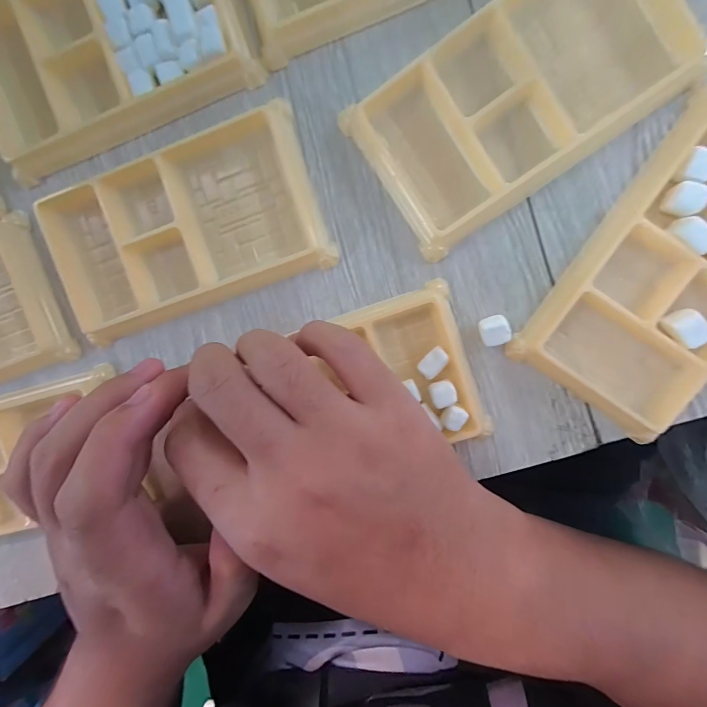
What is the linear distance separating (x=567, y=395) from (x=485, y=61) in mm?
155

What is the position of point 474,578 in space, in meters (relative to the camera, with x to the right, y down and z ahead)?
(0.044, 0.080, 0.129)

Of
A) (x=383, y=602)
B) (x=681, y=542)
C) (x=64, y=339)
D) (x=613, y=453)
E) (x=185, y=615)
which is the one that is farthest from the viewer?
(x=681, y=542)

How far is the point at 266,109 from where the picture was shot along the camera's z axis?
0.16m

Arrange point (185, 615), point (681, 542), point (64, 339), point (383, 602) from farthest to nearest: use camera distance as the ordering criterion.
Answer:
point (681, 542), point (64, 339), point (185, 615), point (383, 602)

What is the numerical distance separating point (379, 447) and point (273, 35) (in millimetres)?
179

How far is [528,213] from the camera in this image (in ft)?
0.52

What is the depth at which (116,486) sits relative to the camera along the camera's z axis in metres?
0.12

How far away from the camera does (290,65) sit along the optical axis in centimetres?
16.2

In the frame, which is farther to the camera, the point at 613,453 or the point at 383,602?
the point at 613,453

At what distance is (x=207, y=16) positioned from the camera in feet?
0.50

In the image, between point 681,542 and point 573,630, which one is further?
point 681,542

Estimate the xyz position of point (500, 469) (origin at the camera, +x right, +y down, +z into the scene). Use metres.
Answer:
(0.074, 0.058, 0.178)

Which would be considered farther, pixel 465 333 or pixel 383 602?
pixel 465 333

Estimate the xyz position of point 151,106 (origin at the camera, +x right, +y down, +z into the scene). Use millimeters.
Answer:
(-94, -116, 166)

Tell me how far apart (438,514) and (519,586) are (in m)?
0.04

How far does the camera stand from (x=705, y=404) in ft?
0.53

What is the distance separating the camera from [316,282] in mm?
177

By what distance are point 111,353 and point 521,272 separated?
215 mm

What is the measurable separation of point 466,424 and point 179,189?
177 mm

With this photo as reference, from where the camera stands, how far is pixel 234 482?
12.3cm

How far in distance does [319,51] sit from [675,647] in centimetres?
31.1

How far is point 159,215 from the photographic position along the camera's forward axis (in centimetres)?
18.1
